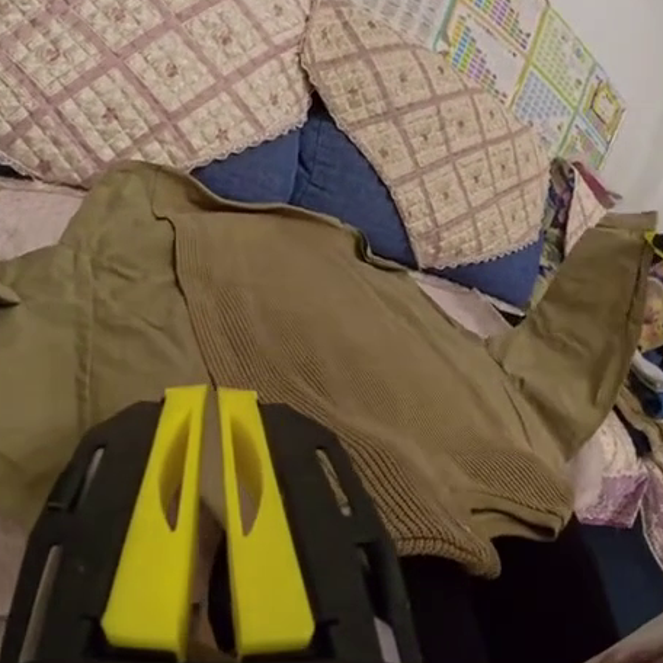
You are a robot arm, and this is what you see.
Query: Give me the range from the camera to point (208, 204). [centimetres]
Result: I'd say 138.1 centimetres.
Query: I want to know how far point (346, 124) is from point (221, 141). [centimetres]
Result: It comes to 60.8 centimetres.
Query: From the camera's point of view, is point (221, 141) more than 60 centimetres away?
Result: yes
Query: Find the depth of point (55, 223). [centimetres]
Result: Depth: 92.8 centimetres.
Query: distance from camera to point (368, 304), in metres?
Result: Close to 1.334 metres.
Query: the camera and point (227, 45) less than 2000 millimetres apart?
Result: yes
